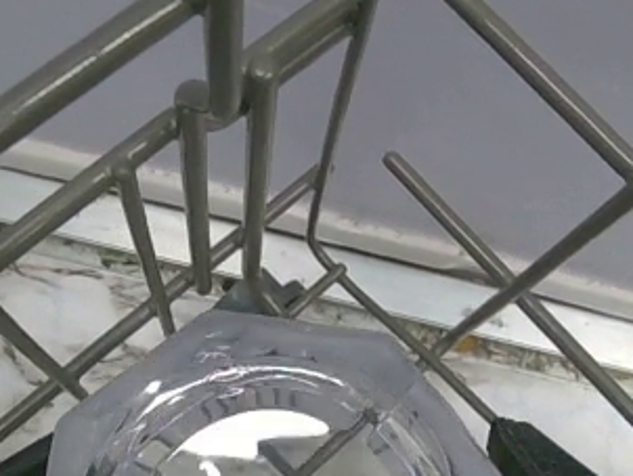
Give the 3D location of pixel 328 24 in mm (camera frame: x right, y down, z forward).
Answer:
(2, -36, 146)

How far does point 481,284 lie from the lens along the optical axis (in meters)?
0.31

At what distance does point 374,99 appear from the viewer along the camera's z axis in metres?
0.24

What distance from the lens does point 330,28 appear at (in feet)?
0.48

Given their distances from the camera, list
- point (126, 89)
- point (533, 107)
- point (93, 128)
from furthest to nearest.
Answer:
point (93, 128)
point (126, 89)
point (533, 107)

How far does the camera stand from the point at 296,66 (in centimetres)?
14.9

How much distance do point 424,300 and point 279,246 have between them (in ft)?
0.19

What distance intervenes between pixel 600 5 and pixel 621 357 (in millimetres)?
164

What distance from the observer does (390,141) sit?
0.845ft

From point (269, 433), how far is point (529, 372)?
0.21 m

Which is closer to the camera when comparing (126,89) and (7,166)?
(126,89)

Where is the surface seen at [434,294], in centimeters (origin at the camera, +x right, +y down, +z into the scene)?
(4.5, 2.2, 31.0)

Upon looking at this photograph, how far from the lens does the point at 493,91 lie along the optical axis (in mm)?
224

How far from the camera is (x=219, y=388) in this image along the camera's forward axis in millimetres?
112

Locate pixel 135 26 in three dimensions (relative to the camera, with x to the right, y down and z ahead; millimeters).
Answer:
(-19, -22, 89)

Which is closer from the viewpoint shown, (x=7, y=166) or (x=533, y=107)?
(x=533, y=107)

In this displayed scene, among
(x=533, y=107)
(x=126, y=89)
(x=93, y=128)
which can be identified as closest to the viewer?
(x=533, y=107)

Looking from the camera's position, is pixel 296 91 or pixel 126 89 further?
pixel 126 89

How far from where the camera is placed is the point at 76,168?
308mm

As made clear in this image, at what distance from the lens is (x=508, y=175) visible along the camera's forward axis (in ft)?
0.85

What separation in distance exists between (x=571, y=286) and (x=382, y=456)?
22.0 cm

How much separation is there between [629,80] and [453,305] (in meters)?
0.12

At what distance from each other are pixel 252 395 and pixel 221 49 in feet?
0.15
